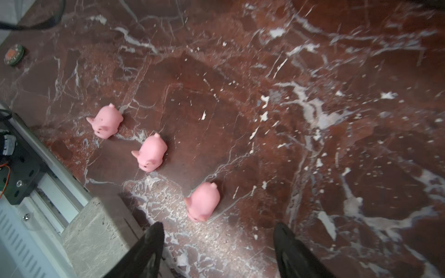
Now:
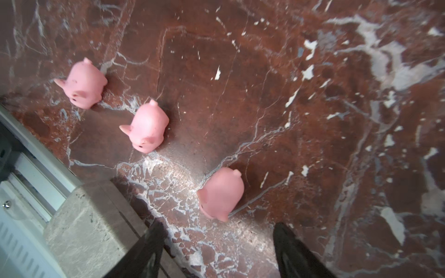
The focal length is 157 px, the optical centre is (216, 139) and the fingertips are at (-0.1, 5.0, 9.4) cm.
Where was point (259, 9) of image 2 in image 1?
[231, 75]
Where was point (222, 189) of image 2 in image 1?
[203, 198]
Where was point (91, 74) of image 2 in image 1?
[113, 114]
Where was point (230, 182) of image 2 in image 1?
[209, 192]
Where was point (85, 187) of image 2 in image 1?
[100, 197]
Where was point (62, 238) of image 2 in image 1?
[77, 239]
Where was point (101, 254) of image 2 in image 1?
[108, 250]
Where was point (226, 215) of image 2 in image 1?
[206, 219]
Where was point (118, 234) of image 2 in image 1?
[123, 234]
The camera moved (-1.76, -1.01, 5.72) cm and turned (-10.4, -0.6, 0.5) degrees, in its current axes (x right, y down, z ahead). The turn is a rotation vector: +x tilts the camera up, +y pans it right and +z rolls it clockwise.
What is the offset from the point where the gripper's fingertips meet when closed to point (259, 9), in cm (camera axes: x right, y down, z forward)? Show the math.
Match in image 1: (231, 75)
Lens distortion: small
Without the rotation = (231, 75) rotated by (10.4, 0.6, -0.5) degrees = (233, 38)
Disparity in y = 38 − 9 = 29 px
Pixels from centre = 38 − 139 = -101 px
Depth = (focal length × move down − pixels from centre × move ahead) / disparity = (157 × (-1.01) − (-101) × 5.72) / 29 = (-158.57 − (-577.72)) / 29 = 419.15 / 29 = 14.5 cm
Right of the camera ≈ 3.9 cm
Down from the camera ≈ -11.3 cm
From the fingertips = (right, down, depth) − fingertips = (3.9, -11.3, 14.5) − (-0.1, 5.0, 9.4) = (4.0, -16.3, 5.1) cm
Is that point where the fingertips would close? no
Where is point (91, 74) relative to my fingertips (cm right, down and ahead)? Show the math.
Match in image 1: (113, 114)
Lens distortion: small
Without the rotation = (113, 114) rotated by (10.4, 0.6, -0.5) degrees = (110, 85)
Disparity in x = 110 − 91 = 19 px
Pixels from centre = 110 − 216 = -106 px
Depth = (focal length × move right − pixels from centre × move ahead) / disparity = (157 × (-1.76) − (-106) × 5.72) / 19 = (-276.32 − (-606.32)) / 19 = 330 / 19 = 17.4 cm
Right of the camera ≈ -13.9 cm
Down from the camera ≈ -6.8 cm
From the fingertips = (right, down, depth) − fingertips = (-13.9, -6.8, 17.4) − (-0.1, 5.0, 9.4) = (-13.8, -11.8, 8.0) cm
Is that point where the fingertips would close? no
